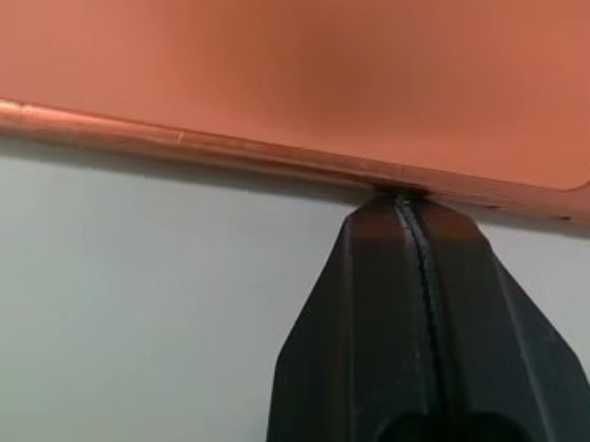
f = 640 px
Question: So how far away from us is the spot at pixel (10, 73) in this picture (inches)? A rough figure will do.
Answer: 4 inches

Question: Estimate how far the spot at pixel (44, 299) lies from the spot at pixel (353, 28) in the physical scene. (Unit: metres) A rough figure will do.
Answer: 0.06 metres

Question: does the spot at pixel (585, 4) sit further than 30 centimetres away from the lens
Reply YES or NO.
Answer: NO

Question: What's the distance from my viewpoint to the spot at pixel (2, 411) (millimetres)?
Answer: 95 millimetres

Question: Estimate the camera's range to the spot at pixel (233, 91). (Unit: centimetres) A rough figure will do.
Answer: 9 centimetres

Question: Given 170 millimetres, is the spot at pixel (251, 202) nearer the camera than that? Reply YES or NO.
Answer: YES

